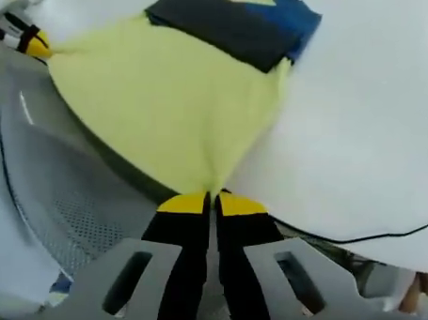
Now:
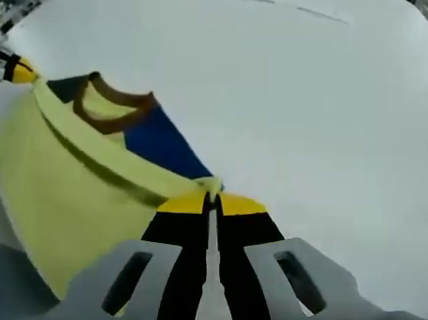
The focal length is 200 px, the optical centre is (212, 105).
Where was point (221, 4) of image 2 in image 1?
out of view
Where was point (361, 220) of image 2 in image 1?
[368, 95]
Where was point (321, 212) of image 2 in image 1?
[345, 83]
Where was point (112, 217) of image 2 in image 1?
[234, 76]
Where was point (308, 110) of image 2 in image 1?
[335, 35]
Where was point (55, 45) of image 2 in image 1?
out of view
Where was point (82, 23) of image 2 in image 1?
out of view
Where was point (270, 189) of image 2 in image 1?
[318, 67]
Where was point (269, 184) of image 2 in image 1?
[317, 65]
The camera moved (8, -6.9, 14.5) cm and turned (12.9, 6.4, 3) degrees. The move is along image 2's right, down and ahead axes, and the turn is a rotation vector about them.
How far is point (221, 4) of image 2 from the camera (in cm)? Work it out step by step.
Same point in image 1: out of view, so can't triangulate
Depth: about 36.9 cm
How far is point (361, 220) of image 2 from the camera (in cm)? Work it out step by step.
Same point in image 1: (368, 95)
Lens distortion: too large to triangulate
Depth: about 11.3 cm
